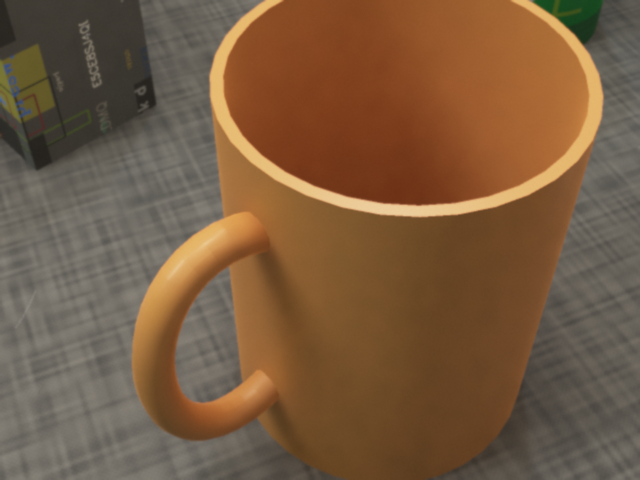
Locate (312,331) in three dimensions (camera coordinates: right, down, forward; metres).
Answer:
(-0.002, 0.022, 0.220)

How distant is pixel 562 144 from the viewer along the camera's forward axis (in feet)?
0.760

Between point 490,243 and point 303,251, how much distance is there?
0.132 feet

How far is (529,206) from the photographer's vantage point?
190mm

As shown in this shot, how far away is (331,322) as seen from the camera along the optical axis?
21.4cm

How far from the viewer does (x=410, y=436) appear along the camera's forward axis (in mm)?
247

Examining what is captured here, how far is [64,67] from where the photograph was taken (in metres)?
0.335

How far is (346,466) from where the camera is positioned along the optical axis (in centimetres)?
26.2

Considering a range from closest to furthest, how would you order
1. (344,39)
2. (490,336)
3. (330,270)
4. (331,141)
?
(330,270)
(490,336)
(344,39)
(331,141)

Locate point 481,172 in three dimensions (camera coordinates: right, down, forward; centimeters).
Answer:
(4.9, -2.0, 27.7)

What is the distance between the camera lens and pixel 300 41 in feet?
0.806

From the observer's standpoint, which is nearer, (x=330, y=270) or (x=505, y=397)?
(x=330, y=270)

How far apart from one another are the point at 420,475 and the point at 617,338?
8.6cm

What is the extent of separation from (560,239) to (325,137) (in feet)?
0.284

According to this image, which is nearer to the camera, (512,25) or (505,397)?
(512,25)

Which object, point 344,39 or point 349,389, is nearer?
point 349,389

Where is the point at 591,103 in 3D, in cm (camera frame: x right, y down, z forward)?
(6.1, -3.1, 20.5)

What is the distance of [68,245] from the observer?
1.078 ft

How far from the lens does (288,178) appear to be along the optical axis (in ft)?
0.620

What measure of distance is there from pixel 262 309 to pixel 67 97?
15.6 cm

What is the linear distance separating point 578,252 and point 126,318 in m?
0.160

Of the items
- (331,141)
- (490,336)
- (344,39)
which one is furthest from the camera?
(331,141)
